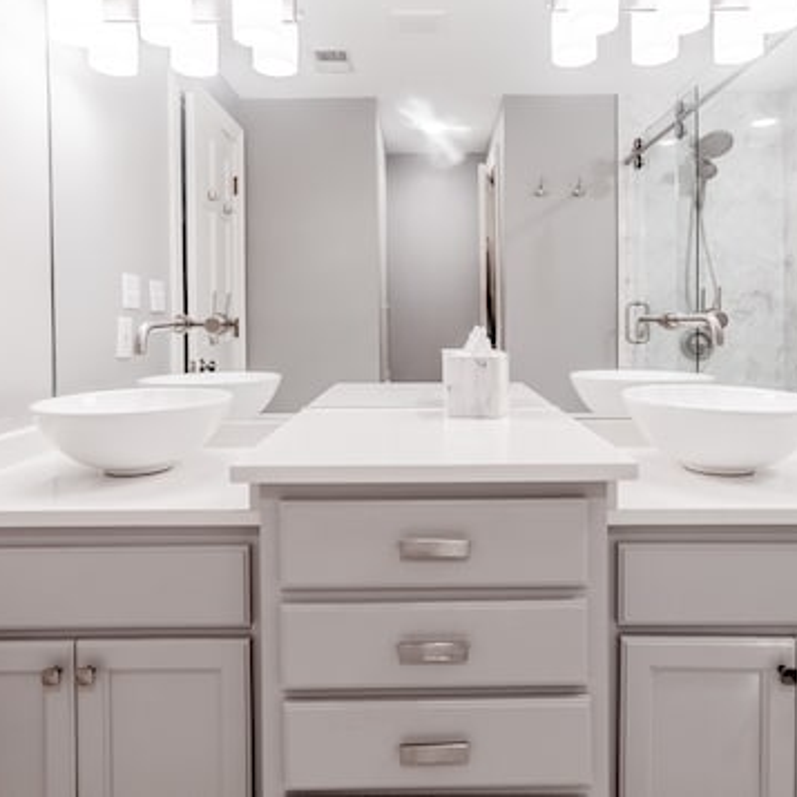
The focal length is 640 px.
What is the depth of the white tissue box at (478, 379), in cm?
138.3
